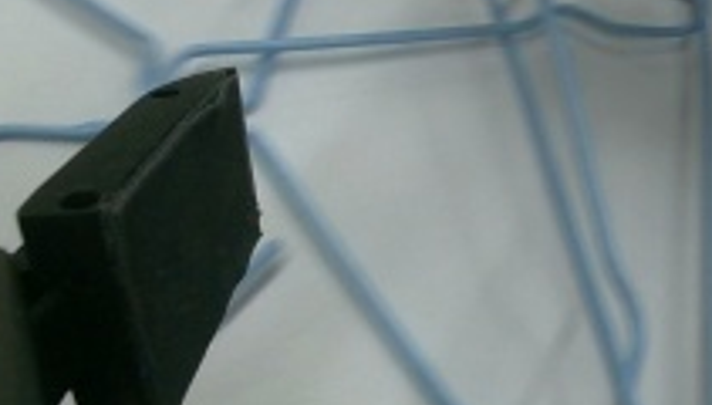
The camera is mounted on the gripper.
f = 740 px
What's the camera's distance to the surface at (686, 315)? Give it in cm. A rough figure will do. Somewhere near 23 centimetres.
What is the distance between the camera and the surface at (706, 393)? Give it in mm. Close to 219 millimetres.
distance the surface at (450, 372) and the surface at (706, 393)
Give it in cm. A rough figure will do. They're about 8 centimetres apart.
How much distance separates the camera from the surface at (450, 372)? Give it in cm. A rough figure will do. Roughly 22 centimetres from the viewpoint.
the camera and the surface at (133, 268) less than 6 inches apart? yes
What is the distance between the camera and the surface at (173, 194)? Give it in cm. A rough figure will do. Roughly 9 centimetres.
